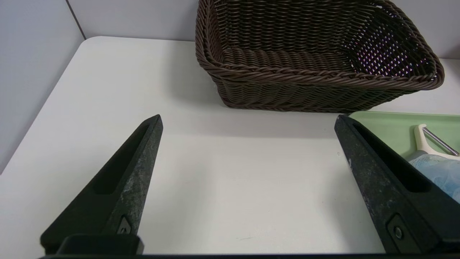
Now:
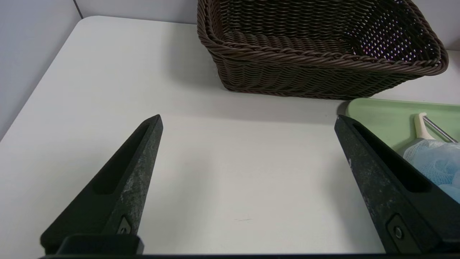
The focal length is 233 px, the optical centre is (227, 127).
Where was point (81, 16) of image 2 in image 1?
[84, 37]
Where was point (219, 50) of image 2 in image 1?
[217, 72]
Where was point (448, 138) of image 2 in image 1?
[449, 149]
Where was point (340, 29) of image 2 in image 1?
[337, 42]
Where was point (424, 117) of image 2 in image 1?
[424, 128]
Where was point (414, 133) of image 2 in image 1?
[415, 145]
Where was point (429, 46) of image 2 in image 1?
[425, 60]
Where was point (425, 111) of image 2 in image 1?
[425, 122]
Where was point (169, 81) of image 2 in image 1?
[170, 99]
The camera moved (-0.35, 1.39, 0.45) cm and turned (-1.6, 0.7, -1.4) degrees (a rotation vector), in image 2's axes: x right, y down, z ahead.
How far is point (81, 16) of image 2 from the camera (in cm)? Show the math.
Match in image 1: (84, 37)
Lens distortion: small
Corrected for the turn = (84, 37) rotated by (1.6, -0.7, 1.4) degrees = (81, 25)
Parallax in y = 25 − 16 = 9 px, too small to triangulate
Depth by eye ≈ 41.4 cm
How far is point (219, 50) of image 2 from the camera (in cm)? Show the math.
Match in image 1: (217, 72)
Lens distortion: small
Corrected for the turn = (217, 72) rotated by (1.6, -0.7, 1.4) degrees = (216, 65)
Parallax in y = 65 − 50 = 15 px
Pixels from centre = 65 − 127 = -62 px
Depth = (focal length × move down − pixels from centre × move ahead) / parallax = (233 × 1.39 − (-62) × 0.45) / 15 = (323.87 − (-27.9)) / 15 = 351.77 / 15 = 23.5 cm
